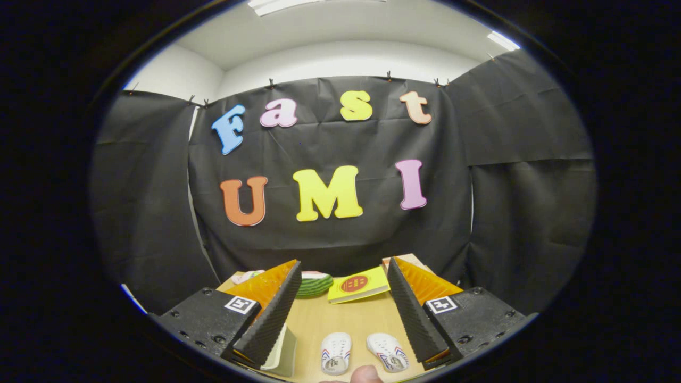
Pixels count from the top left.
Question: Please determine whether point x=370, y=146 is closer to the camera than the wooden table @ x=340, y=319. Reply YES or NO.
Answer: NO

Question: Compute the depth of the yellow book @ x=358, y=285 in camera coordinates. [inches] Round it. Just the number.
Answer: 25

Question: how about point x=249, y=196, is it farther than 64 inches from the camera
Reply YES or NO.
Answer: NO

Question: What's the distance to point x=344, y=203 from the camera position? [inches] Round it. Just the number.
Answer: 35

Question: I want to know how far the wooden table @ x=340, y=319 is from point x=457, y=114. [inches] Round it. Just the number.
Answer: 60

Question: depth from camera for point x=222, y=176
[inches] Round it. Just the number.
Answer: 32

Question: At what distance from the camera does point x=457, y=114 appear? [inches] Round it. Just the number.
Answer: 35

